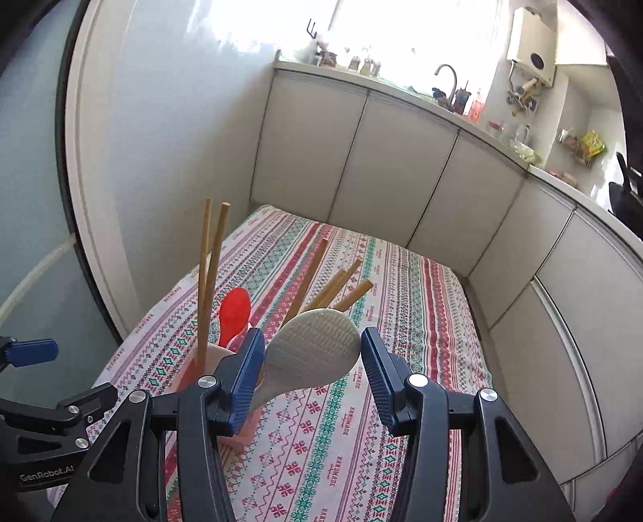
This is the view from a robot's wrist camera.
Operator: How far is the surface at (437, 248) from the surface at (228, 176)?
A: 559 millimeters
B: 998 millimeters
C: 1780 millimeters
D: 3176 millimeters
Robot: B: 998 millimeters
Operator: Depth estimate for the surface at (258, 455), please.
A: 437 millimeters
B: 217 millimeters
Robot: B: 217 millimeters
Operator: How far into the scene is the surface at (369, 472), counting from the camera?
A: 71 millimeters
B: 40 millimeters
C: 222 millimeters
D: 126 millimeters
Robot: C: 222 millimeters
Operator: How far is the surface at (119, 392) from me, looking through this camera?
A: 400 millimeters
B: 207 millimeters
Robot: B: 207 millimeters
Operator: At what distance from the camera does the surface at (228, 176) appear?
A: 596 millimeters
B: 857 millimeters
Robot: B: 857 millimeters
